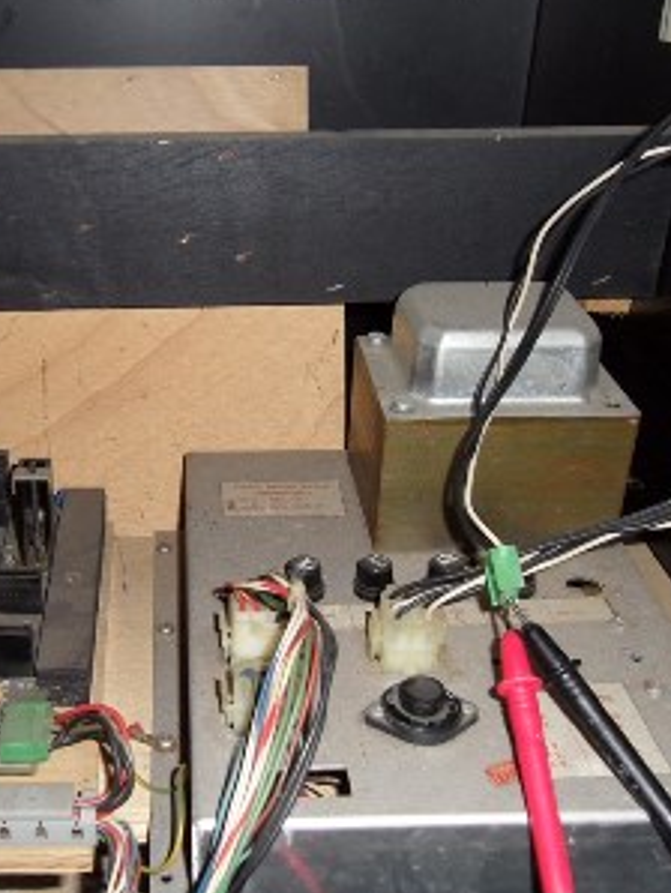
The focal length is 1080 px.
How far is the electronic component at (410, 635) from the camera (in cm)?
38.5
